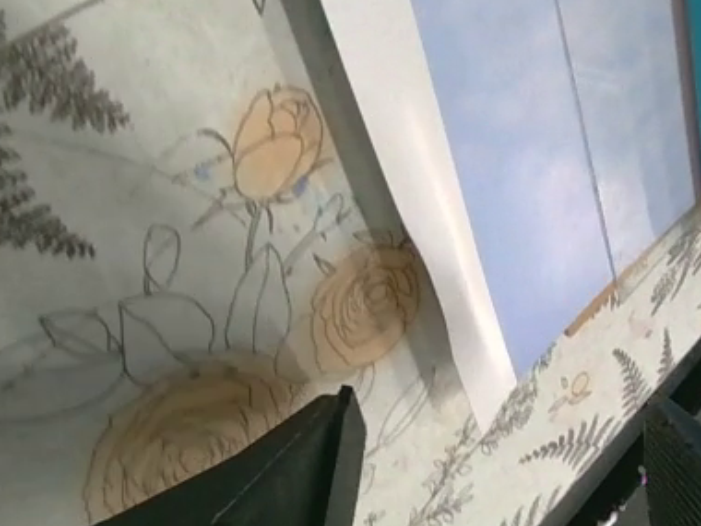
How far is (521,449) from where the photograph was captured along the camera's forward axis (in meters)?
0.212

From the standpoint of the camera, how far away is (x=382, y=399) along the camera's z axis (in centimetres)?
17.1

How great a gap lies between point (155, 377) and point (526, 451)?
116 millimetres

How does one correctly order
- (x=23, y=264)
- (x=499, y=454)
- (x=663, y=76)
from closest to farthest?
(x=23, y=264) → (x=663, y=76) → (x=499, y=454)

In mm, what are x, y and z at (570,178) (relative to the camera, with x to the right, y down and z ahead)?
(50, -19, 176)

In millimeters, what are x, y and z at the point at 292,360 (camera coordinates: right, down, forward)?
(-10, 18, 152)

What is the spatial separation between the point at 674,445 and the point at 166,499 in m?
0.069

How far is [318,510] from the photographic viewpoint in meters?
0.118

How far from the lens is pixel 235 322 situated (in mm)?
141

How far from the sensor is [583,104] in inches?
6.66

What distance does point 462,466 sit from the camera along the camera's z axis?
198 mm

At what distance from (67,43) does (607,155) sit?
4.69 inches

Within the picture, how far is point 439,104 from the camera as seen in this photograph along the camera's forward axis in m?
0.146

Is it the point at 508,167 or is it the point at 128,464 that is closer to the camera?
the point at 128,464

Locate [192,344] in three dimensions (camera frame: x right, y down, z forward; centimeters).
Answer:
(-2.5, 1.4, 13.8)

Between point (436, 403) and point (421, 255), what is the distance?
0.039 m

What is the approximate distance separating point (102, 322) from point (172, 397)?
0.77 inches

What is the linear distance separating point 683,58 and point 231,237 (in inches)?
4.77

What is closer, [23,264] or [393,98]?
[23,264]

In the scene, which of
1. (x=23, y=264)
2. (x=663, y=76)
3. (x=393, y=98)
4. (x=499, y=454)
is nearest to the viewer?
(x=23, y=264)

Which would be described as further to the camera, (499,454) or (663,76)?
(499,454)

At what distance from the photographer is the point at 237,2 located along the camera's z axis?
12.2 cm

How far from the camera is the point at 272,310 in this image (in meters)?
0.145
